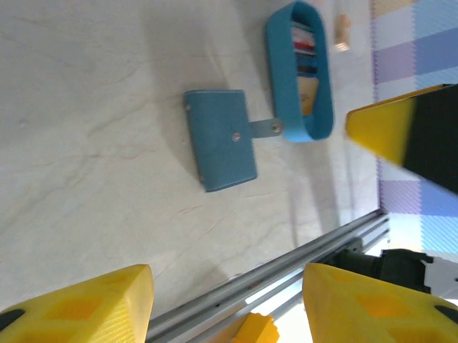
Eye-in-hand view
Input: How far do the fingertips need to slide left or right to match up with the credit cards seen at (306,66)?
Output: Roughly 0.120 m to the right.
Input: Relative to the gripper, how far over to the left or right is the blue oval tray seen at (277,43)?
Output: It's 0.070 m to the right.
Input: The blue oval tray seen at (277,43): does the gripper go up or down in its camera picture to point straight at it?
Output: Up from the camera's view.
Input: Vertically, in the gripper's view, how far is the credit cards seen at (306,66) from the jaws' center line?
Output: 0.033 m up relative to the gripper axis.
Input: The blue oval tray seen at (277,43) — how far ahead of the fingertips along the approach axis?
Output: Estimated 0.335 m.
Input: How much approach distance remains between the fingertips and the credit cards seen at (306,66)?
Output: That'd be 0.371 m.
